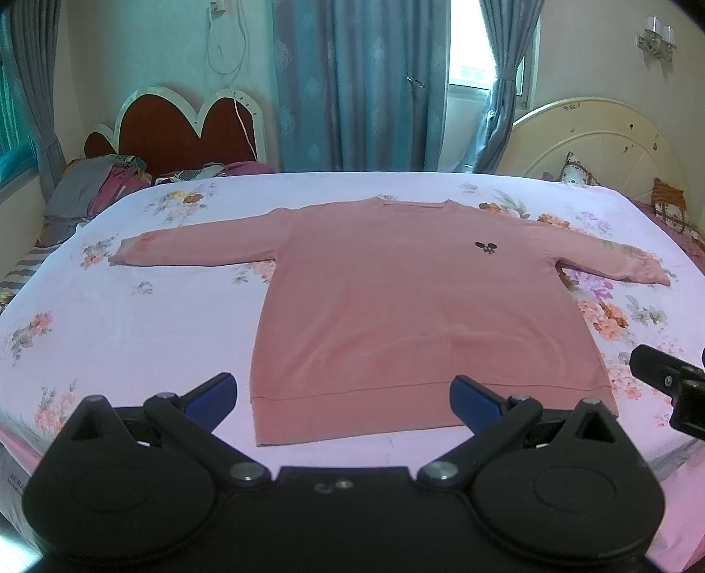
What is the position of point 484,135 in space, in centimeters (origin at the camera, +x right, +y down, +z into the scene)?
(73.2, -85.1, 145.4)

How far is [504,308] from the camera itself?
0.46 meters

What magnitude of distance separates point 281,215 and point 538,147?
1602mm

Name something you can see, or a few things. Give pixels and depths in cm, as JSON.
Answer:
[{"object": "pink sweatshirt", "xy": [397, 309], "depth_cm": 46.6}, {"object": "bed", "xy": [132, 318], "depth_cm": 45.5}]

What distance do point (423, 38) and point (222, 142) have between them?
122.5 cm

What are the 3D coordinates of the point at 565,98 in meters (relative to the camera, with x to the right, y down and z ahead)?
(1.252, -1.134, 1.288)

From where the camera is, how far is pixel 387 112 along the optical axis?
147.6 centimetres

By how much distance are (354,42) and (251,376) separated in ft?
5.25

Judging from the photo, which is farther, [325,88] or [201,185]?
[325,88]

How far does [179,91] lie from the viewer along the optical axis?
1.47 meters

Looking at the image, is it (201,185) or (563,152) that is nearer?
(201,185)

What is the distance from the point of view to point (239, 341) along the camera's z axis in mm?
423

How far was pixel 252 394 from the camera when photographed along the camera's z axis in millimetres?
360

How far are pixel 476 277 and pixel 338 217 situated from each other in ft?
1.03

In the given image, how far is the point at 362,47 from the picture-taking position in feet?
4.14

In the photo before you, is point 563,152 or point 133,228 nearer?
point 133,228

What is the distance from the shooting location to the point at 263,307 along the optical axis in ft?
1.55

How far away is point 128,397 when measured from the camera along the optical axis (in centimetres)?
34.4
